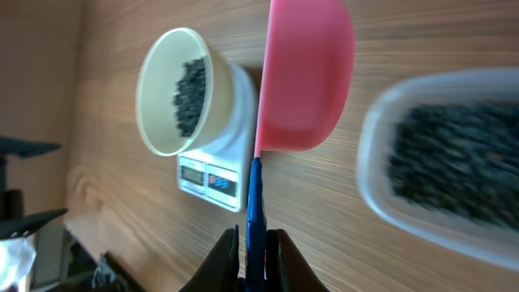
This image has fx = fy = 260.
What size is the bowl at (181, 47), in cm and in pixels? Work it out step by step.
Actual size ~ 15.4 cm
Edges: (185, 27), (185, 151)
Apparent size = 151 - 27 = 124 px
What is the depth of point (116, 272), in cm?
61.1
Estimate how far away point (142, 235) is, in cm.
58.4
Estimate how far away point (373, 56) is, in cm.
28.3
